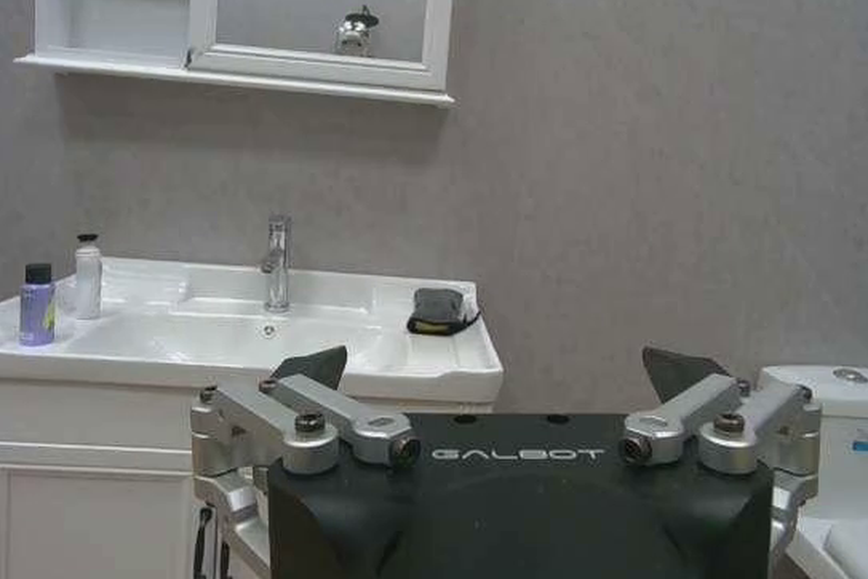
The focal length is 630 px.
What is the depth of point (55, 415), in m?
0.854
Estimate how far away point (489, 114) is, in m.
1.267
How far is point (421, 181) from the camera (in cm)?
127.6
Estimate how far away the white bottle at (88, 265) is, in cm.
106.7
